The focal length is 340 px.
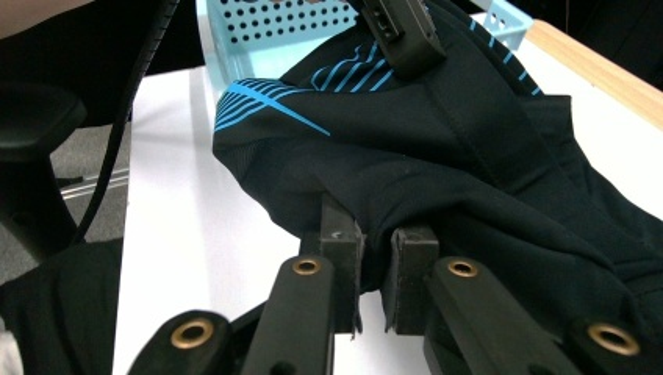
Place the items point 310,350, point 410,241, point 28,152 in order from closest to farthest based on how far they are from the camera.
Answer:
point 310,350 < point 410,241 < point 28,152

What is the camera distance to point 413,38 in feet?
0.41

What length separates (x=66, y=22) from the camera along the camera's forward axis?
2.914 ft

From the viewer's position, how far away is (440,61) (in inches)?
5.06

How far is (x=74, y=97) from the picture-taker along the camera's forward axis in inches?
12.82

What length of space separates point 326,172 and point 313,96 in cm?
5.0

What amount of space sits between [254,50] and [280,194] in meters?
0.38

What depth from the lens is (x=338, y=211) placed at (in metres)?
0.09

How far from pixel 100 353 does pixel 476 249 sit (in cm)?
34.1

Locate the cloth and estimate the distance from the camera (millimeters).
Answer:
[438,141], 117 millimeters

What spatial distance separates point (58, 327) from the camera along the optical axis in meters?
0.30

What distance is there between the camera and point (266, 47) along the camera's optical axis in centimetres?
44.5

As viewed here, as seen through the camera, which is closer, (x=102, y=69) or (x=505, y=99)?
(x=505, y=99)

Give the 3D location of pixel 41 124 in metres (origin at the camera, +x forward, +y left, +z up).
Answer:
(0.296, 0.254, 0.055)

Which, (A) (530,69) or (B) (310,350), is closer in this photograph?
(B) (310,350)

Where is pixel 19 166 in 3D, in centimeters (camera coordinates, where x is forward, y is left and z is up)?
(35.4, 32.7, 2.2)

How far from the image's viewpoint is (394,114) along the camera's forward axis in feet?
0.39

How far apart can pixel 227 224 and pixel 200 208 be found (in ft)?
0.10
